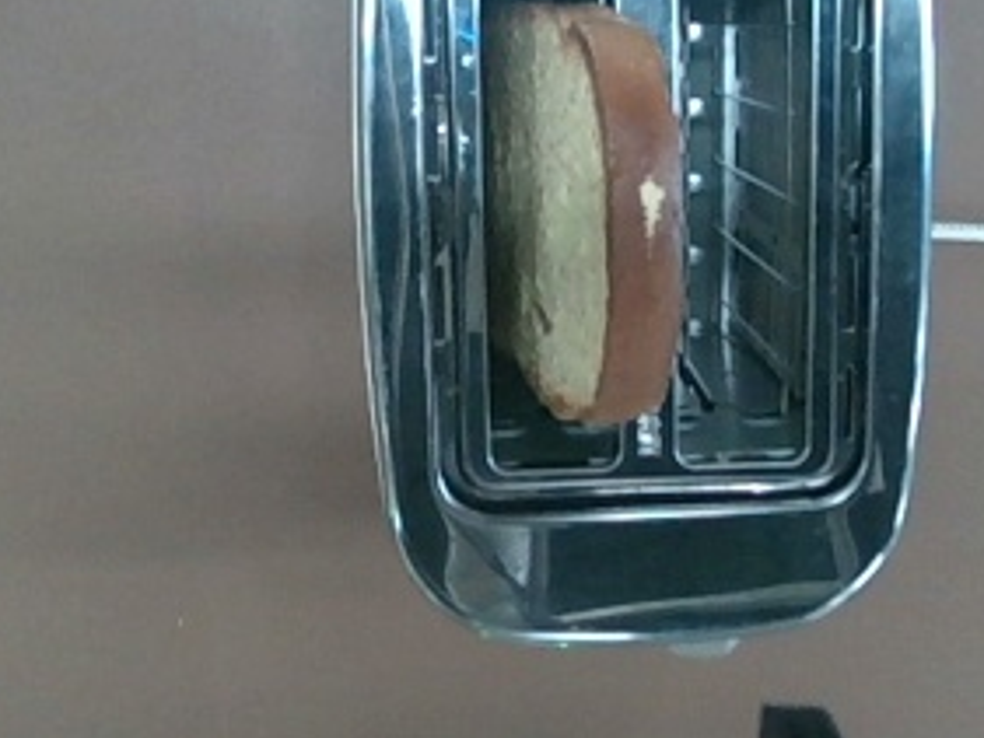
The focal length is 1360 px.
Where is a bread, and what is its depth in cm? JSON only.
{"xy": [583, 131], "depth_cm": 32.0}
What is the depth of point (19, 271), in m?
0.548
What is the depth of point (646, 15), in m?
0.354
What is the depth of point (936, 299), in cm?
55.2
